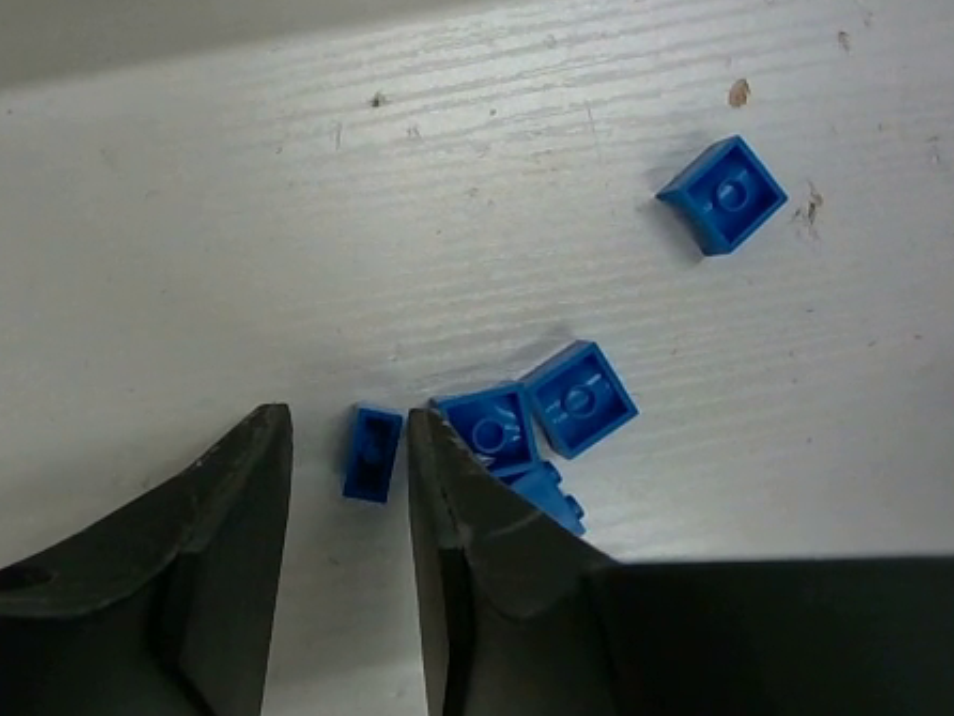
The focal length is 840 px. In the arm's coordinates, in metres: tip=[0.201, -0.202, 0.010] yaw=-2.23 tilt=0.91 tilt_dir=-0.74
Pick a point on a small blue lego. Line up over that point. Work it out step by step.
Small blue lego: pixel (375, 452)
Going straight down, the gripper lands at: (358, 424)
Offset right in the picture: about 0.003 m
Offset up in the picture: about -0.005 m
Picture right, in the arm's axes = (cos(yaw), sin(yaw)) = (cos(-2.23), sin(-2.23)) = (-0.612, -0.790)
Picture up, in the arm's axes = (-sin(yaw), cos(yaw)) = (0.790, -0.612)
Move = offset right * picture right + offset up * picture up = 0.003 * (-0.612, -0.790) + (-0.005) * (0.790, -0.612) = (-0.006, 0.001) m
New position = tip + move = (0.201, -0.202) + (-0.006, 0.001) = (0.195, -0.201) m
Length of the move = sqrt((-0.006)^2 + 0.001^2) = 0.006 m
Lined up before the move (within 0.02 m)? 0.006 < 0.02, so yes
